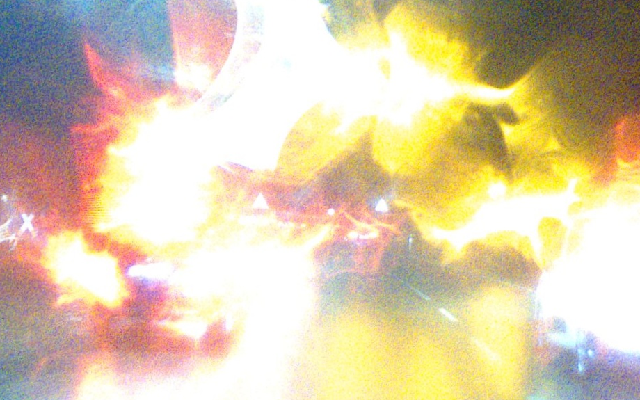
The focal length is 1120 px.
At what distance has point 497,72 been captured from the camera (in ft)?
167

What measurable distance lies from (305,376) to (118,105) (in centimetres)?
1868

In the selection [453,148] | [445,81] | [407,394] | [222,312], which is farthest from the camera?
[453,148]

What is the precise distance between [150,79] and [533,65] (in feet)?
70.7

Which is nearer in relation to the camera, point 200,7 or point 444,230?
point 200,7

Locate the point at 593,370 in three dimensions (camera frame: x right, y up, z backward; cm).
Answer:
(269, -160, -1084)

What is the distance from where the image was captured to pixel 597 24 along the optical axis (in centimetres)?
3842

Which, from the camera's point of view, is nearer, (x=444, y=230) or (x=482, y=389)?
(x=482, y=389)

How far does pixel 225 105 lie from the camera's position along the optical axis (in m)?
30.0

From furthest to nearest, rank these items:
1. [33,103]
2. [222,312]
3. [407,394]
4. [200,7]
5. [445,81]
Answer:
[33,103] → [445,81] → [200,7] → [222,312] → [407,394]

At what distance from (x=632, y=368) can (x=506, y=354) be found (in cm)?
355

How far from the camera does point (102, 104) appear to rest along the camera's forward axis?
97.2 ft

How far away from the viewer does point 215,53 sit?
98.0ft

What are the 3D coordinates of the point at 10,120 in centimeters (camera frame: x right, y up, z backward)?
(-1298, 318, -4901)

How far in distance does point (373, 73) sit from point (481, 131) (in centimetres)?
2493

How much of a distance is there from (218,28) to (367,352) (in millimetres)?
16482

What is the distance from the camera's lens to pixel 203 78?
1177 inches

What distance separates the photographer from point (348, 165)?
254ft

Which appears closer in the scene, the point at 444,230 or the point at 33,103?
the point at 33,103

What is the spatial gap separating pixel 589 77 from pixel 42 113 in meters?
23.9

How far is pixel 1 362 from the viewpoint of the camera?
13.5 metres

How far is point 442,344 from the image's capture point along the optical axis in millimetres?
15648

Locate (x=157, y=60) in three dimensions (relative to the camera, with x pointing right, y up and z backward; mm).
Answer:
(-4151, 3416, -29656)
